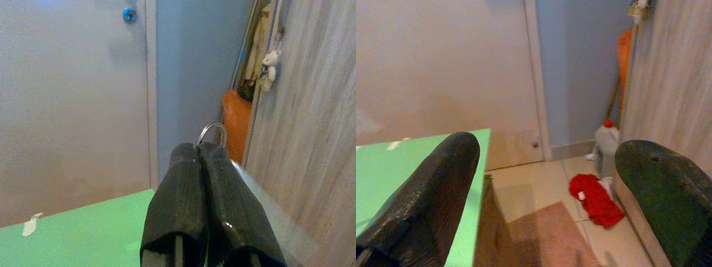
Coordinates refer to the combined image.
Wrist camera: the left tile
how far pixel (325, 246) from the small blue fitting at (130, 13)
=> 92.4cm
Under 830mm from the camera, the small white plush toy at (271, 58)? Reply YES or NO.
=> YES
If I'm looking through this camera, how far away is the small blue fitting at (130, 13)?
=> 75.4cm
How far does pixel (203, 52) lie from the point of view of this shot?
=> 91.7cm
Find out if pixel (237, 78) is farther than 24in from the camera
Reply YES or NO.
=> YES
